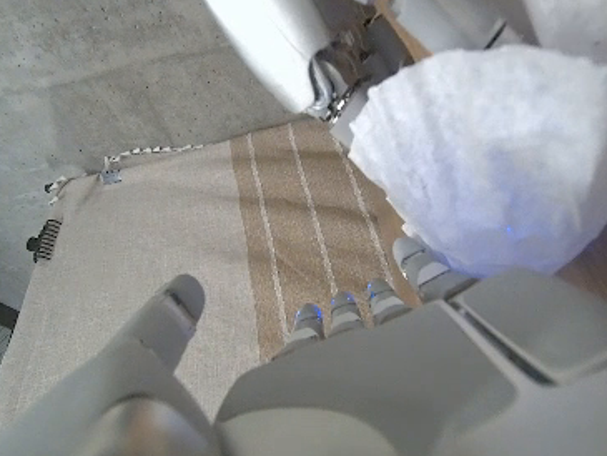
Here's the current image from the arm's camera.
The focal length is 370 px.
**Question:** Give the depth of point (127, 54) relative to the camera. Answer in cm.
**Answer:** The camera is 87.1 centimetres from point (127, 54).

**Question:** I need the actual distance from point (365, 280) to point (123, 305), not the on-screen one. Answer in cm.
**Answer:** Looks like 51.9 centimetres.

**Question:** For this image, determine the depth of point (123, 305). Answer in cm.
**Answer:** About 81.7 centimetres.

**Question:** What is the depth value of point (365, 280)? Answer in cm.
**Answer:** The depth is 72.6 centimetres.

